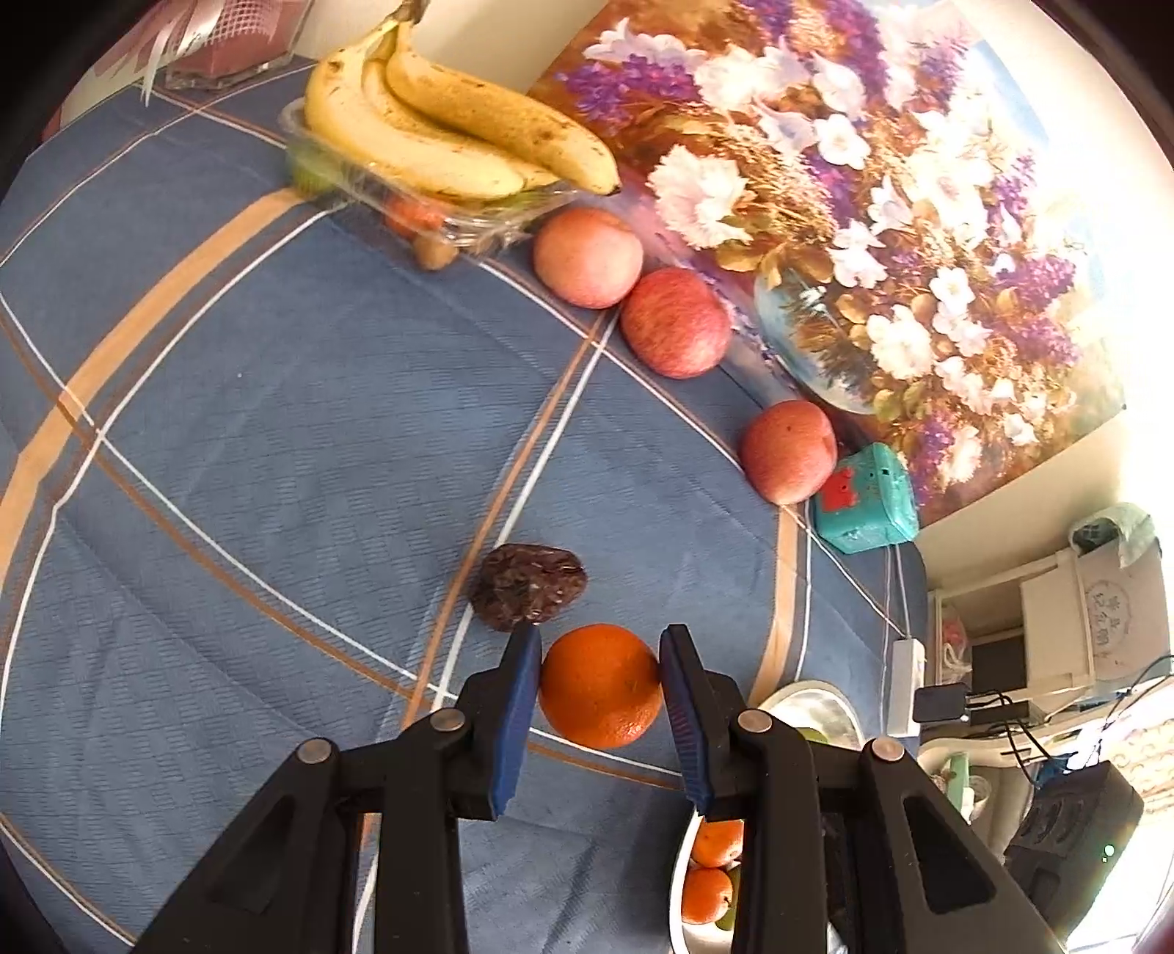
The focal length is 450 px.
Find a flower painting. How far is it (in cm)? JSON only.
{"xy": [866, 221], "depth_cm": 23.1}
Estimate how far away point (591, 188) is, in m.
0.209
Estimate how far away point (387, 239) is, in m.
0.208
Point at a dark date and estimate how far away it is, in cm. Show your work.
Position in the image: (529, 585)
Opposite edges: (514, 543), (538, 623)
Apparent size = sqrt((538 - 514)**2 + (623 - 543)**2) = 84 px
True size ~ 3.6 cm
Depth = focal length * true size / apparent size = 450 * 3.6 / 84 = 19.3 cm
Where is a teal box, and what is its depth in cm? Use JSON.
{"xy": [870, 507], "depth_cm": 33.4}
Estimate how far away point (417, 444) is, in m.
0.196
